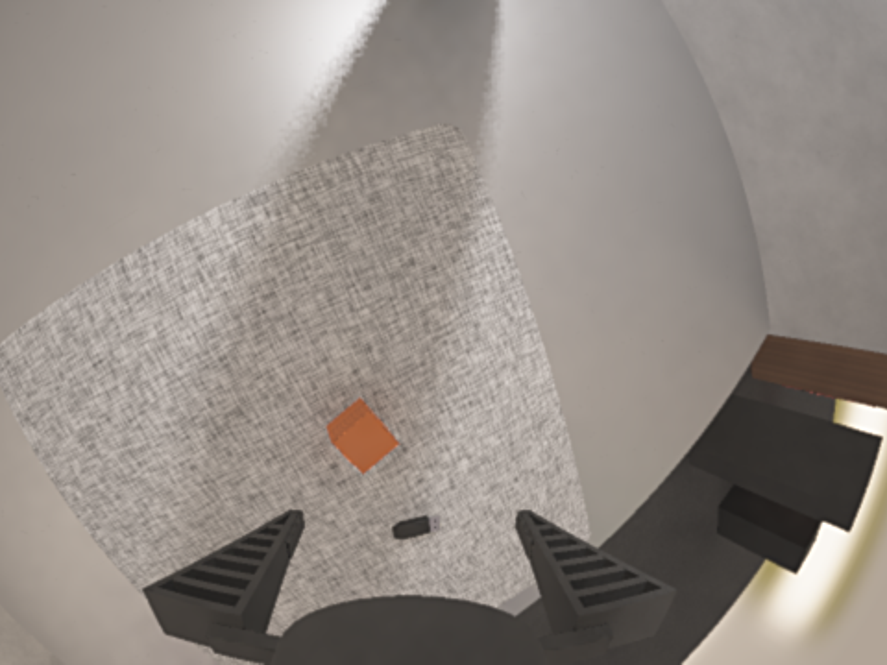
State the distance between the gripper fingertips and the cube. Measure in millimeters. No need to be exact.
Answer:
Approximately 83 millimeters
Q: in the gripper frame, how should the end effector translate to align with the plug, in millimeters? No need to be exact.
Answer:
Right by 5 millimeters / down by 84 millimeters
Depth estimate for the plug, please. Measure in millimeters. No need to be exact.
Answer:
Approximately 271 millimeters
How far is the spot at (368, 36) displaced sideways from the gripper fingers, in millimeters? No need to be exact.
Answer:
Left by 29 millimeters
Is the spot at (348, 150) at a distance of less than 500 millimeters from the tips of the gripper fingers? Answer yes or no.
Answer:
Yes
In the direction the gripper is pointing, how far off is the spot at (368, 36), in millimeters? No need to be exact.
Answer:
Approximately 115 millimeters
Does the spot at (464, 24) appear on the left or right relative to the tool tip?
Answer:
Right
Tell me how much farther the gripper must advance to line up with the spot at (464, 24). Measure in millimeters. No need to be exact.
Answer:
Approximately 140 millimeters
